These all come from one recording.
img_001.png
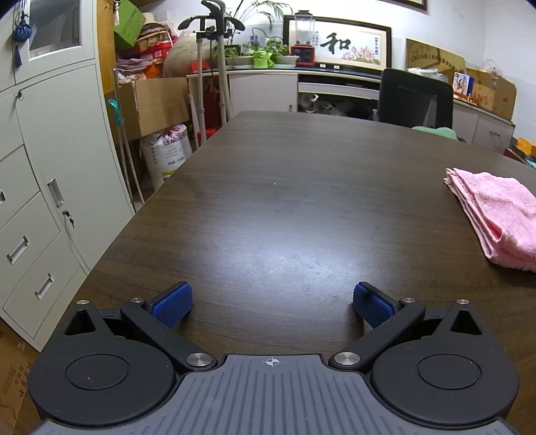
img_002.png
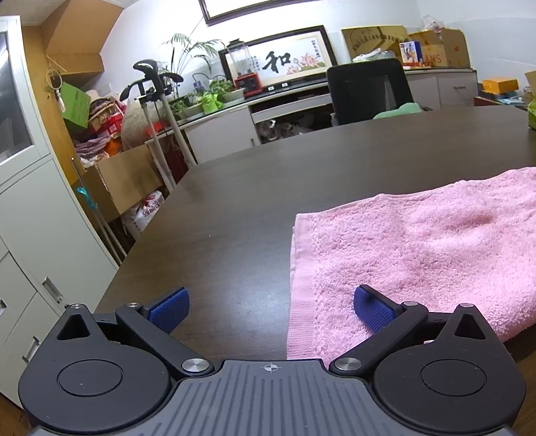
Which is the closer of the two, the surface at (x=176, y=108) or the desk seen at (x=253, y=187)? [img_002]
the desk seen at (x=253, y=187)
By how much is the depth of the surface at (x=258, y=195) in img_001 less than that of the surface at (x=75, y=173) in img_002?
106.8 cm
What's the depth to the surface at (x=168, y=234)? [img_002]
32.9 cm
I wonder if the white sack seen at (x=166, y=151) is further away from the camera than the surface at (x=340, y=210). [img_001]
yep
